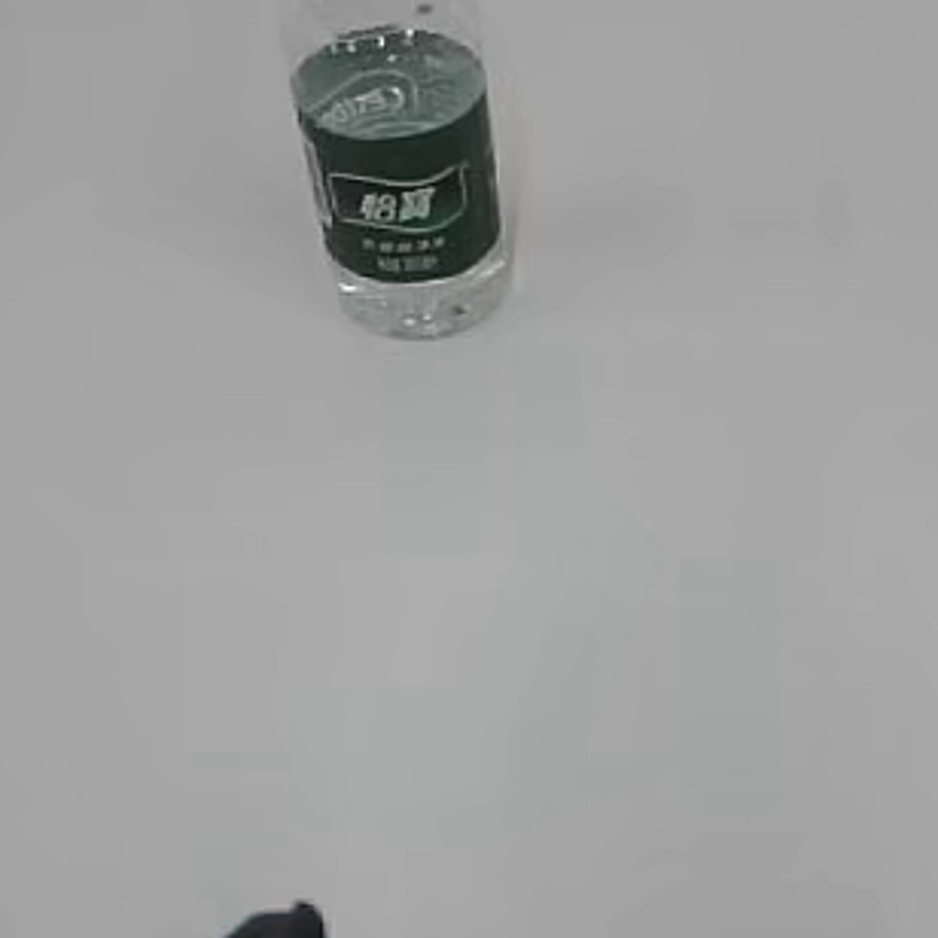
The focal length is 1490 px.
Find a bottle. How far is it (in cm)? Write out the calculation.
Location: (385, 50)
Edge pixels: (310, 163), (490, 135)
Apparent span = √((490 − 310)² + (163 − 135)²) = 182 px
Actual span ≈ 5.7 cm
Depth = focal length × actual span / apparent span = 1490 × 5.7 / 182 = 46.7 cm
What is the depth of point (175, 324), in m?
0.516
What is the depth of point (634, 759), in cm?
40.8
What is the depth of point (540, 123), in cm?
59.5
